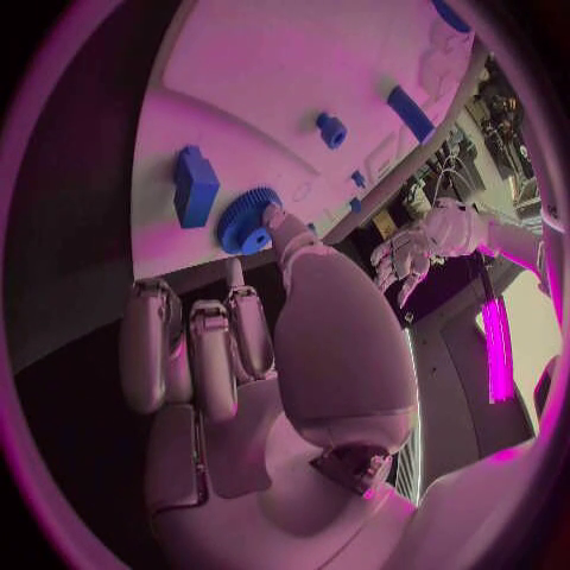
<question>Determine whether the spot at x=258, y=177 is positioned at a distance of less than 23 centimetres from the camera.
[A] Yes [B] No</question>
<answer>[A] Yes</answer>
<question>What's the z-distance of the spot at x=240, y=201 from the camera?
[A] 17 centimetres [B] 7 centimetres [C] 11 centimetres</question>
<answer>[C] 11 centimetres</answer>
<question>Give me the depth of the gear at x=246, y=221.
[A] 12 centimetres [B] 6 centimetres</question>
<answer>[A] 12 centimetres</answer>
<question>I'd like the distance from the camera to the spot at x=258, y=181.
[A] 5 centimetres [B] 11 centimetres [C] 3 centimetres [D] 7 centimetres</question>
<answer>[B] 11 centimetres</answer>
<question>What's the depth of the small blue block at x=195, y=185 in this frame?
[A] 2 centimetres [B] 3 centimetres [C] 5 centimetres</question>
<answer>[C] 5 centimetres</answer>
